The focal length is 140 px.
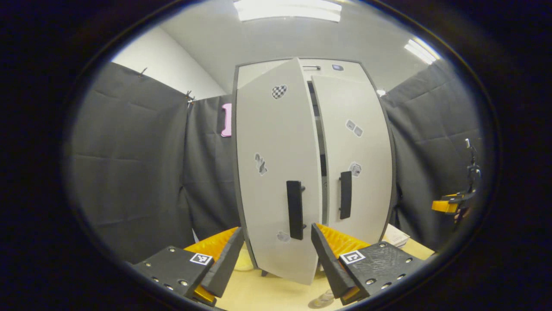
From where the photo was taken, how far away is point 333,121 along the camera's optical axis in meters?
0.371

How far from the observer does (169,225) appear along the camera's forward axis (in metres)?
0.657

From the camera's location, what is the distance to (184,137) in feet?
3.347

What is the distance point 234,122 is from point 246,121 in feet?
0.197

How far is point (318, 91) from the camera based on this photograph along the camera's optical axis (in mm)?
380

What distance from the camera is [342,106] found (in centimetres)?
36.9

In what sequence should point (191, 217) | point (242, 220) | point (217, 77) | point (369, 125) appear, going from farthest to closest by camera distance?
point (217, 77), point (191, 217), point (242, 220), point (369, 125)

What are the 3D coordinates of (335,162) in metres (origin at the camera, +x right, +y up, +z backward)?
(0.170, -0.014, -0.364)

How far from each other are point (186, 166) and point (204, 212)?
0.447 metres

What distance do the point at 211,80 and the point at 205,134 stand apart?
6.469 feet

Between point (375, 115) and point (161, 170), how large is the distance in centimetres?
125.4

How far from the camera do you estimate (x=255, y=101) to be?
402 mm

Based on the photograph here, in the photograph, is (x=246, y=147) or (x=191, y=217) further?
(x=191, y=217)

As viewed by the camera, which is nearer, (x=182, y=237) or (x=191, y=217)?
(x=182, y=237)

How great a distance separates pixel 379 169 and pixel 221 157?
3.257 ft

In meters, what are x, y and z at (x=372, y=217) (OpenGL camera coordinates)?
(0.333, -0.229, -0.341)

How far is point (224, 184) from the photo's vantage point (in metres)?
0.965

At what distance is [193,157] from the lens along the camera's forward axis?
3.243 feet

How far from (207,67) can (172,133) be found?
192.8 cm

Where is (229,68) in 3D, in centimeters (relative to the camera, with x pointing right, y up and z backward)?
(-84.8, 190.1, -195.3)

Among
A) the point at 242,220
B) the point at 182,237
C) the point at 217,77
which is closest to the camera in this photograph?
the point at 242,220

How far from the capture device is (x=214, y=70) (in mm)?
1923

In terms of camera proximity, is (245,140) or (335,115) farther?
(245,140)
